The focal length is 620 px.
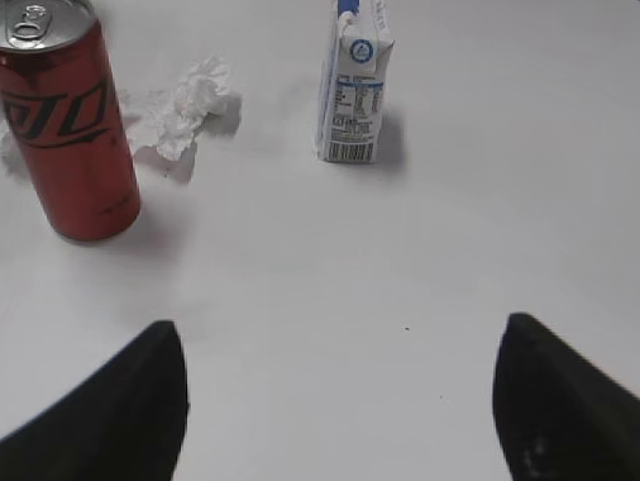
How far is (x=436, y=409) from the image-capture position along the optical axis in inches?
13.24

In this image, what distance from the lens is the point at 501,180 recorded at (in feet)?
1.48

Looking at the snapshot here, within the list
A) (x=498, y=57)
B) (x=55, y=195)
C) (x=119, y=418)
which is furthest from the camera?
(x=498, y=57)

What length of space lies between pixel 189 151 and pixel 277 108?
0.263 ft

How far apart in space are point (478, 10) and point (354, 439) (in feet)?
1.46

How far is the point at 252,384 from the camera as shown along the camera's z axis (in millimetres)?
338

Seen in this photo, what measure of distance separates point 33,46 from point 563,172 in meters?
0.36

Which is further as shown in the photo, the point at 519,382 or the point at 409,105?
the point at 409,105

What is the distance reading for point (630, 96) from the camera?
1.733 ft

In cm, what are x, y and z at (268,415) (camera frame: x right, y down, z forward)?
(-2.7, 9.2, 32.8)

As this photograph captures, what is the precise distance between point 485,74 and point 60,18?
35.7 centimetres

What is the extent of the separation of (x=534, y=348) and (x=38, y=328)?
0.31m

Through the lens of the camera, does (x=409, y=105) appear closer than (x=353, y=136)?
No

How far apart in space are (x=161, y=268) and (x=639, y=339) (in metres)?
0.29

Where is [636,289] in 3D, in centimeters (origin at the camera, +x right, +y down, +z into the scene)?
(20.7, 3.2, 39.8)

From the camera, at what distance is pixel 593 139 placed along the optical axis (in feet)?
1.60

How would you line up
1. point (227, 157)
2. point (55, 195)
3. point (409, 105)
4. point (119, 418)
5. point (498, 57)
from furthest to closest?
point (498, 57), point (409, 105), point (227, 157), point (55, 195), point (119, 418)

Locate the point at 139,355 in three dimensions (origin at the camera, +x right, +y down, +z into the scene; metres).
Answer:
(-0.029, 0.019, 0.103)

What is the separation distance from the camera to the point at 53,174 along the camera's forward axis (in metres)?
0.34

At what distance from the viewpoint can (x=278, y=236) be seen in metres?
0.40

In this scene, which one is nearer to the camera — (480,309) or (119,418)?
(119,418)

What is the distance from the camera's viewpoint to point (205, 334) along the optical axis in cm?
35.5

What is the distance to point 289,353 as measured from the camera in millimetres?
351
